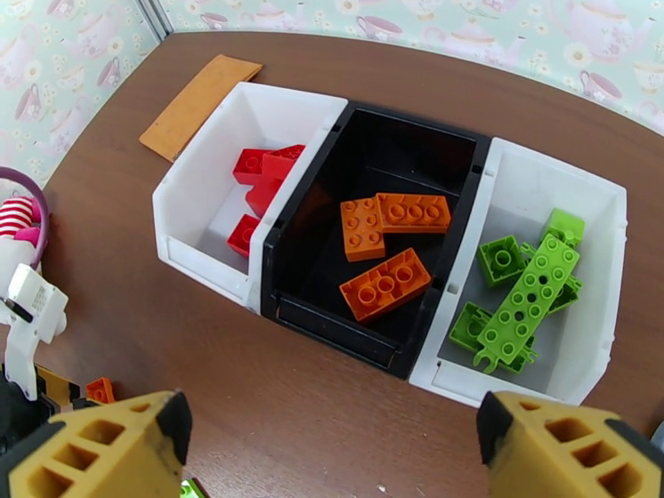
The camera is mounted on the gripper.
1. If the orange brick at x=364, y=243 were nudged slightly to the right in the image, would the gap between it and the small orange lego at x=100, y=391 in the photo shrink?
no
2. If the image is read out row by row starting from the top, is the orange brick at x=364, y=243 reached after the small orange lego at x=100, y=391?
no
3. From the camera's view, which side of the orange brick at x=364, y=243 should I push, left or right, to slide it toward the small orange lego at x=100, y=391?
right
